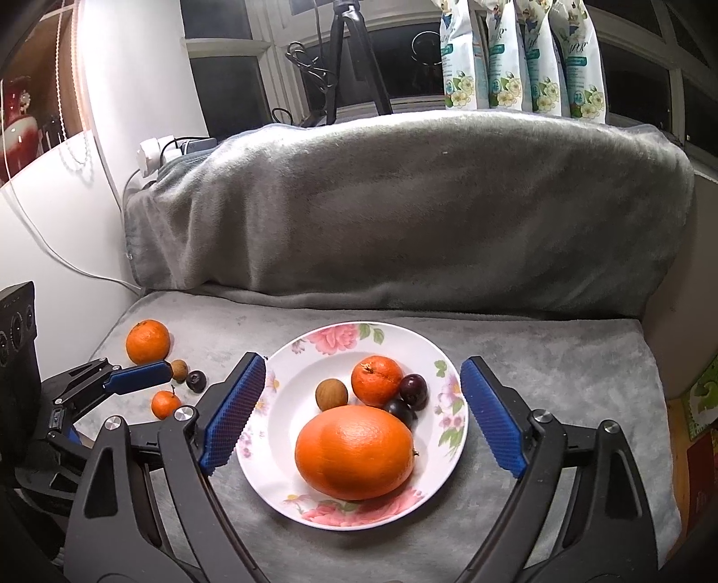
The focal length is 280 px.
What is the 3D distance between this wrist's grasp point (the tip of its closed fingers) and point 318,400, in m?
0.105

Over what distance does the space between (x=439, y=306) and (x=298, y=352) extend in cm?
15.4

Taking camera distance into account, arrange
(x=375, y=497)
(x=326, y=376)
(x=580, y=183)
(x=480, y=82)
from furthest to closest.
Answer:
(x=480, y=82)
(x=326, y=376)
(x=580, y=183)
(x=375, y=497)

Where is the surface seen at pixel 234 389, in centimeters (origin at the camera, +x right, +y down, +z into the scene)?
(-4.6, 3.8, 8.7)

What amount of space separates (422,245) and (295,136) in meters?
0.165

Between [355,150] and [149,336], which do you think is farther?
[149,336]

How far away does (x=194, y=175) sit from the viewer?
0.284 m

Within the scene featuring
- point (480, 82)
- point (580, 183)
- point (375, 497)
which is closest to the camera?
point (375, 497)

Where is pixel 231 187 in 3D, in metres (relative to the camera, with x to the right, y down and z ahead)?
(-0.146, -0.108, 0.274)

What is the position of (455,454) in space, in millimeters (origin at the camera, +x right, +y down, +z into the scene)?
(60, 109, 144)

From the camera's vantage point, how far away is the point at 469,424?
0.184 metres

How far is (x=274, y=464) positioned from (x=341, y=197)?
0.763ft

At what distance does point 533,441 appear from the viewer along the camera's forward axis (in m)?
0.061

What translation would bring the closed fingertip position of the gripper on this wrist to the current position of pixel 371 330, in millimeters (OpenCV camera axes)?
(8, 7, 122)

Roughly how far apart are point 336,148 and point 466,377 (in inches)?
7.99

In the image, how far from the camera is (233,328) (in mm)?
333

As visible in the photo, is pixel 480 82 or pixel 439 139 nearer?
pixel 439 139

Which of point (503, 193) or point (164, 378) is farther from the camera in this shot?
point (503, 193)

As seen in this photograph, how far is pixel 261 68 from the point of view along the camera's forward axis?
76.6 centimetres

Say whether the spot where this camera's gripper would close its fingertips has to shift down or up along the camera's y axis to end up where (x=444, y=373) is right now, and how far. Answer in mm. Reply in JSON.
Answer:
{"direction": "down", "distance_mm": 33}

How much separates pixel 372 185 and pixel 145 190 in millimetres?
445

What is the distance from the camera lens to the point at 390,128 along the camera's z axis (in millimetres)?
199

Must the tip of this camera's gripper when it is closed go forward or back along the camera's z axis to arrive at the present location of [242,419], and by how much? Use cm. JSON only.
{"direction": "back", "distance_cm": 4.4}

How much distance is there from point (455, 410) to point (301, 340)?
15.1 cm

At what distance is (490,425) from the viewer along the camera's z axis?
0.080 m

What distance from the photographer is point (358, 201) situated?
0.240 metres

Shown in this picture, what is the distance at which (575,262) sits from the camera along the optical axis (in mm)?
202
